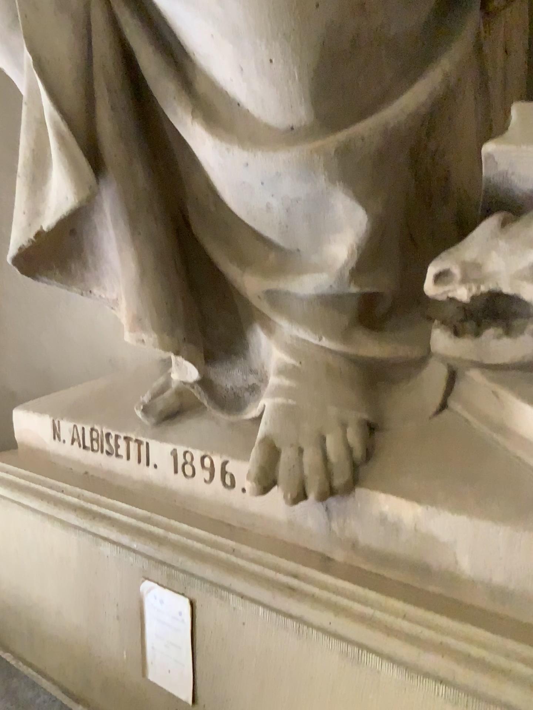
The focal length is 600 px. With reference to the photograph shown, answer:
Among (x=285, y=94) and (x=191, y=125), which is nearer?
(x=285, y=94)

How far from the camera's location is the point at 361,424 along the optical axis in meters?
1.01

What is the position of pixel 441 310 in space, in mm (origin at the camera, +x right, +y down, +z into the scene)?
(324, -79, 1109)

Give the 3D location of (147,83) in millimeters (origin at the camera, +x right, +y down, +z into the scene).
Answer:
(-208, -466, 1027)

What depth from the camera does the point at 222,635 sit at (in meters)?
1.05

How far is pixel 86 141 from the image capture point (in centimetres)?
105

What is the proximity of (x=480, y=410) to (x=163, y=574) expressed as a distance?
66 cm

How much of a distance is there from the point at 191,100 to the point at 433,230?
52 centimetres

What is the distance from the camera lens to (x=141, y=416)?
133 centimetres

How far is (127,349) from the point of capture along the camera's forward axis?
7.93 ft

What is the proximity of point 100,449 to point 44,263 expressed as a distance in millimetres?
457

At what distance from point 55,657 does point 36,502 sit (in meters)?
0.37

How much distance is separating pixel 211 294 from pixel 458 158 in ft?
1.87

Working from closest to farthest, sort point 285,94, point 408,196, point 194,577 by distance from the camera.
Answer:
point 285,94 → point 194,577 → point 408,196

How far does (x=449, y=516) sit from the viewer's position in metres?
0.86

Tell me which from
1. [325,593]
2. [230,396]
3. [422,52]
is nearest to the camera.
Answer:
[325,593]

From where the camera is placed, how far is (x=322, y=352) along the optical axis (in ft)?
3.49

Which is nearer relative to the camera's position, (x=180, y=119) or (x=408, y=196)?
(x=180, y=119)

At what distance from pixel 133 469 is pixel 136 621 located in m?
0.31

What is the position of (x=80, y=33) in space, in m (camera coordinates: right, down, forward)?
(-0.32, -0.55, 1.02)

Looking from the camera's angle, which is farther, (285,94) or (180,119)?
(180,119)

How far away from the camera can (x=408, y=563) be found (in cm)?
91

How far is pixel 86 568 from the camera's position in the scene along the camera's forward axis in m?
1.31
